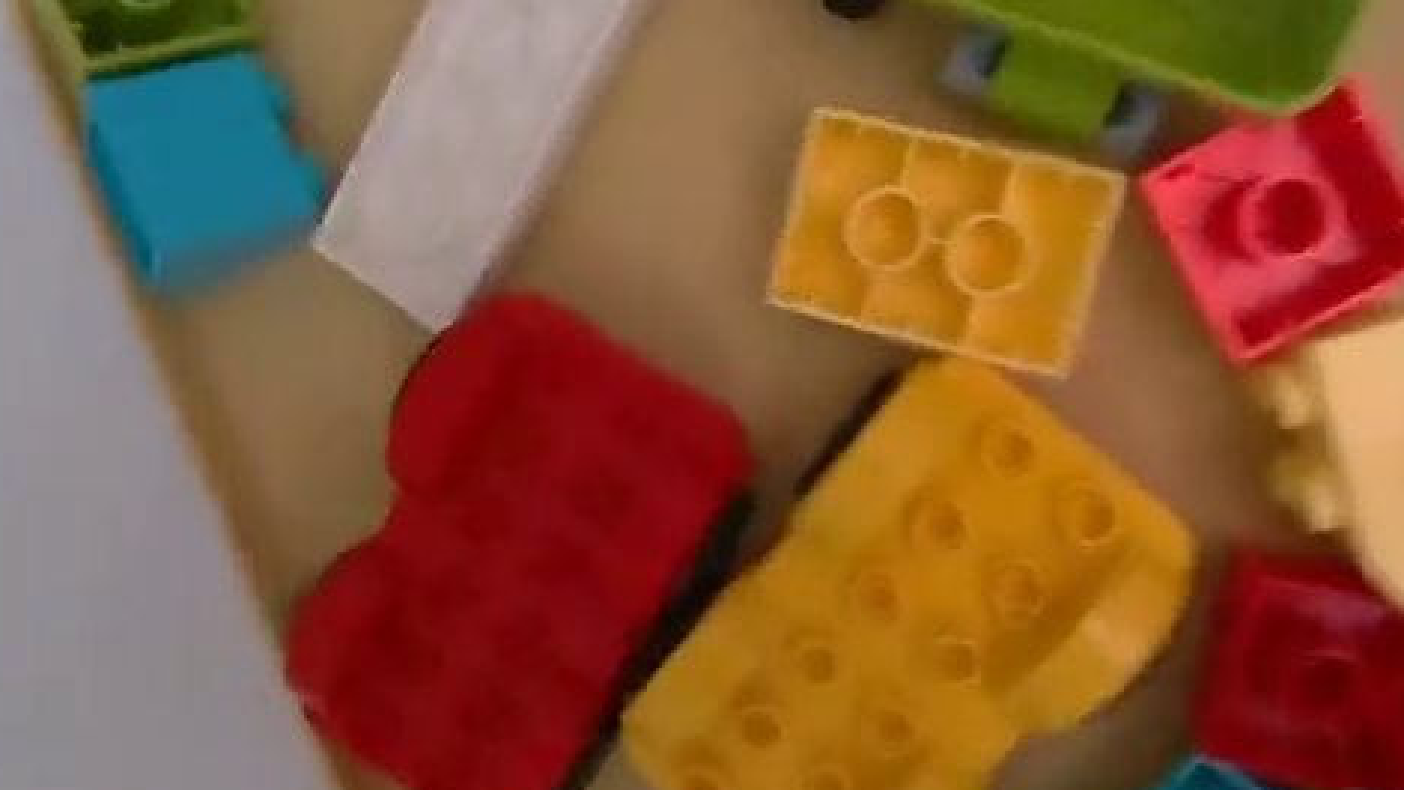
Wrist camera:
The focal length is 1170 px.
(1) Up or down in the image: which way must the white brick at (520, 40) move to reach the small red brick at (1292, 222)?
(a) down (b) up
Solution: (a)
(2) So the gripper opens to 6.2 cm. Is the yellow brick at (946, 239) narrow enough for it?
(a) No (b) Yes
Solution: (b)
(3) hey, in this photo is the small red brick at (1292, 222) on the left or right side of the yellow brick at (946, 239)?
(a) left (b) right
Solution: (b)
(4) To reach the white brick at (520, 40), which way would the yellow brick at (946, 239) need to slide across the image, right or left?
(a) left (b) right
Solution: (a)
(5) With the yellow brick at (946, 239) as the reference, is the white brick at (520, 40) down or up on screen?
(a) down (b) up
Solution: (b)
